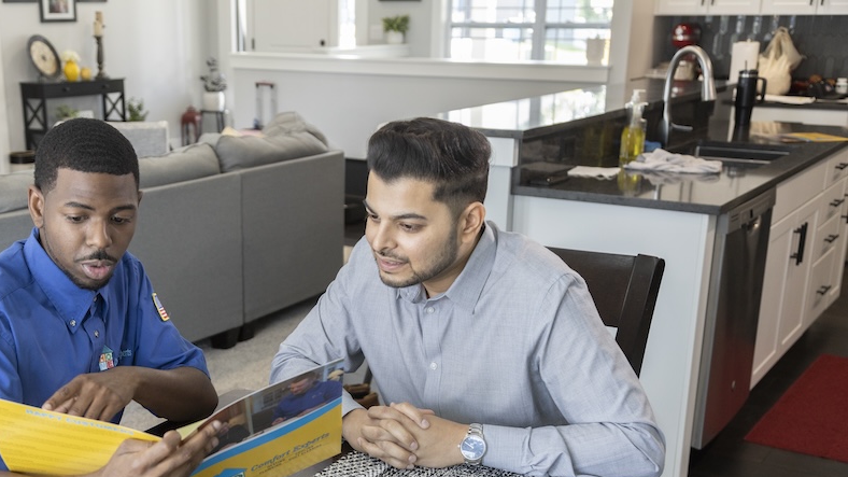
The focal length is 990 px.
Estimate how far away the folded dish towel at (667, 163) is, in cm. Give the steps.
Edges: (626, 164), (722, 169)
Real size ≈ 33.4 cm
Size in the image = √((722 - 626)² + (169 - 164)²) = 96 px
Depth = focal length · real size / size in the image = 990 · 33.4 / 96 = 344.4 cm
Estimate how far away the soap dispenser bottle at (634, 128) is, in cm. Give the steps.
Edges: (636, 89), (627, 164)
Real size ≈ 28.3 cm
Size in the image = √((636 - 627)² + (164 - 89)²) = 76 px
Depth = focal length · real size / size in the image = 990 · 28.3 / 76 = 368.6 cm
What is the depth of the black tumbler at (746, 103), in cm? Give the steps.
Edges: (753, 69), (745, 131)
Real size ≈ 30.1 cm
Size in the image = √((753 - 745)² + (131 - 69)²) = 63 px
Depth = focal length · real size / size in the image = 990 · 30.1 / 63 = 473.0 cm
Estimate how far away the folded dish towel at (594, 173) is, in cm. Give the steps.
Edges: (567, 171), (618, 173)
Real size ≈ 17.6 cm
Size in the image = √((618 - 567)² + (173 - 171)²) = 51 px
Depth = focal length · real size / size in the image = 990 · 17.6 / 51 = 341.6 cm
